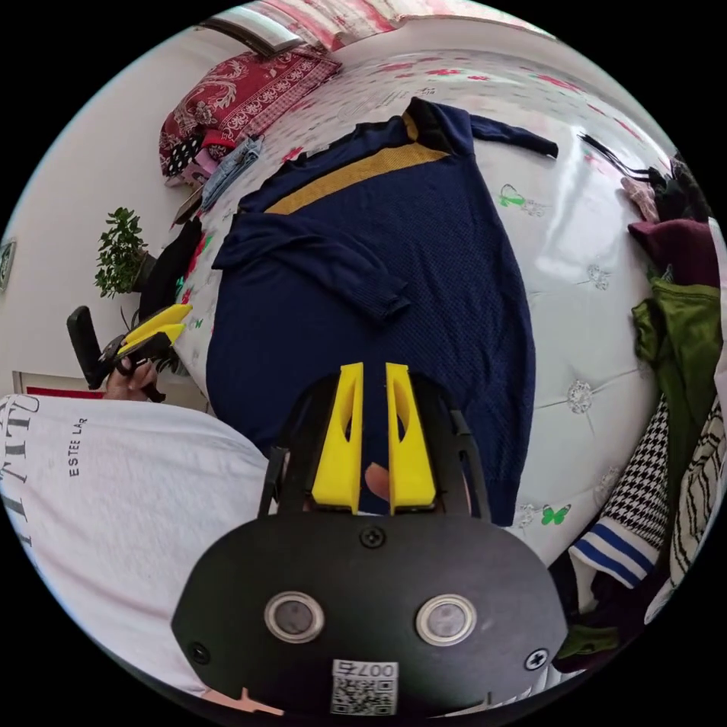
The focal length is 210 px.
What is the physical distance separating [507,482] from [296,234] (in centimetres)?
47.7

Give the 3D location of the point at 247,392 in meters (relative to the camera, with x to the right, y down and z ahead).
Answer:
(-0.204, 0.049, 0.340)

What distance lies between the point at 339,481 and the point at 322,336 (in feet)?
0.79

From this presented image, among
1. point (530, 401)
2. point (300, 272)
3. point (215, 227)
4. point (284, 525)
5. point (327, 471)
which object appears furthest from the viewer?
point (215, 227)

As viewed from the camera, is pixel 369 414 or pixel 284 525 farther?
pixel 369 414

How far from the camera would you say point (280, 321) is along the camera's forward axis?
32.7 cm

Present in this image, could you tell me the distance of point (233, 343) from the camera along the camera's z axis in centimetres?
37.7

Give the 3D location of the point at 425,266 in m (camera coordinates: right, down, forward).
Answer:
(0.074, -0.117, 0.237)

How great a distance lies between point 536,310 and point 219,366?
1.770 feet

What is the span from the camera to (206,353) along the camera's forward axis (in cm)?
43.8

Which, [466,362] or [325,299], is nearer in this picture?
[466,362]

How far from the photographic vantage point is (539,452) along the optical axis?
16.7 centimetres

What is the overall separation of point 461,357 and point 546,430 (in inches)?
4.92

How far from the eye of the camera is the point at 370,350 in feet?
0.83

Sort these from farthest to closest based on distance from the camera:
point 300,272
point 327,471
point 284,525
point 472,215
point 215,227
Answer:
point 215,227 > point 300,272 > point 472,215 > point 327,471 > point 284,525

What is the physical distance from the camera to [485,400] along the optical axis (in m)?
0.20

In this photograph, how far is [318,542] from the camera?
1.63 inches

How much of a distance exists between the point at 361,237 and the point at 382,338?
159 millimetres

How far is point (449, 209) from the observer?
9.17 inches

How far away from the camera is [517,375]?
18.2 centimetres

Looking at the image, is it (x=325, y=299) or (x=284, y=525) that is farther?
(x=325, y=299)

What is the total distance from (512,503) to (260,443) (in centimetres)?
36.6

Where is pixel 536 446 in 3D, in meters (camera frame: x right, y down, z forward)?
(0.182, 0.085, 0.169)
